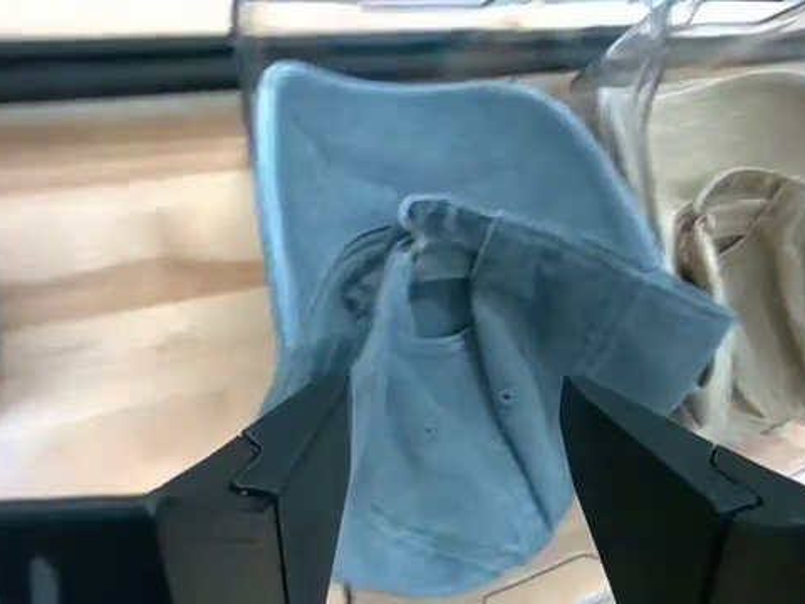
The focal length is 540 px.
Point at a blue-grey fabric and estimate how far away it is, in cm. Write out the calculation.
Position in the image: (470, 279)
Edges: (486, 84), (506, 569)
Apparent span = √((506 - 486)² + (569 - 84)²) = 485 px
True span ≈ 21.9 cm
Distance from the camera = focal length × true span / apparent span = 540 × 21.9 / 485 = 24.4 cm
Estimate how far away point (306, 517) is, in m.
0.07
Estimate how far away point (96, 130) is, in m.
0.25
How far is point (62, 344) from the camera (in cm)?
24.0
